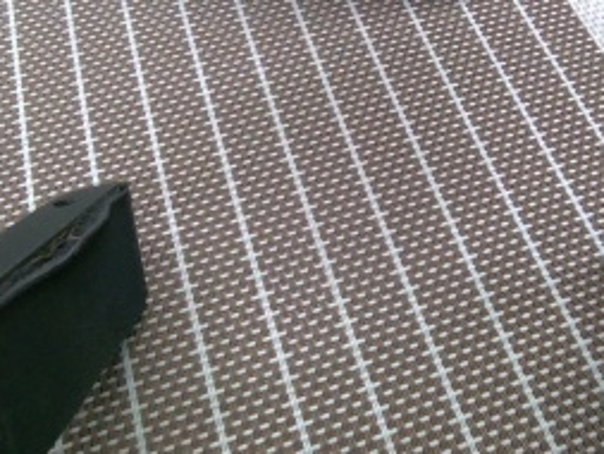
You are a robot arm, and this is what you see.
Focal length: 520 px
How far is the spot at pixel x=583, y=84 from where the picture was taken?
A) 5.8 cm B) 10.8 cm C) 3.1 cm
B)
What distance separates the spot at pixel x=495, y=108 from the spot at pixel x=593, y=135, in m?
0.021 m
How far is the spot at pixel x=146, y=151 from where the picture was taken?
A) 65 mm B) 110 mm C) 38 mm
B)
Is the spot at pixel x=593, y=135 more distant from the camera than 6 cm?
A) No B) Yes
B)
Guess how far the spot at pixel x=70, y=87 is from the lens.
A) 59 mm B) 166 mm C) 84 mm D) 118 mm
D)
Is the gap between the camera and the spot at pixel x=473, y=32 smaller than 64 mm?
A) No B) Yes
A)
